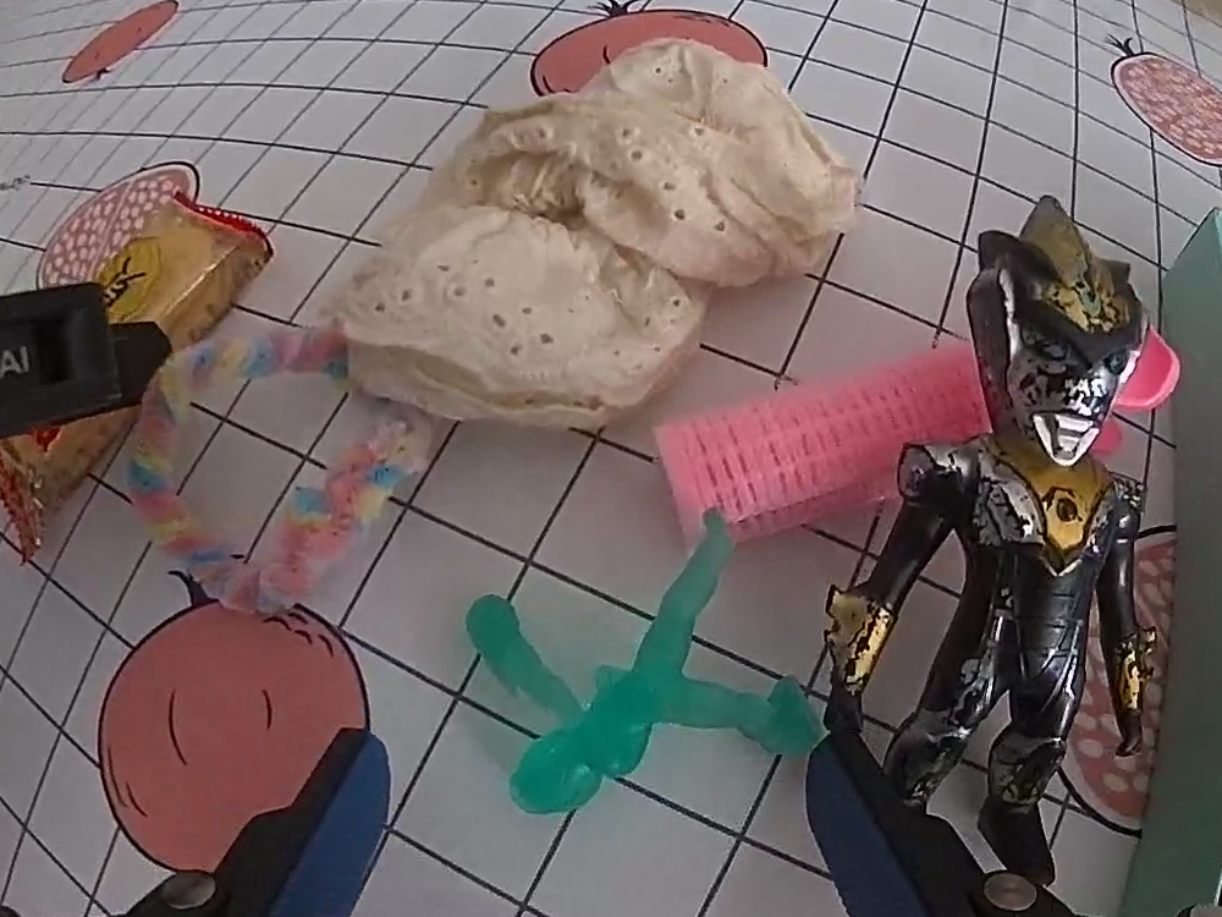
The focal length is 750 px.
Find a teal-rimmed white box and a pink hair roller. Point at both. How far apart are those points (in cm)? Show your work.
Teal-rimmed white box: pixel (1203, 536), depth ≈ 11.8 cm
Pink hair roller: pixel (799, 444), depth ≈ 12.3 cm
Difference across the image ≈ 9.3 cm
Depth difference = 12.3 - 11.8 = 0.5 cm
Distance = √(difference across the image² + depth difference²) = √(9.3² + 0.5²) = 9.3 cm
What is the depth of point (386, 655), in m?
0.145
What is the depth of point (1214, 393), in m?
0.120
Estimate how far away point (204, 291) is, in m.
0.159
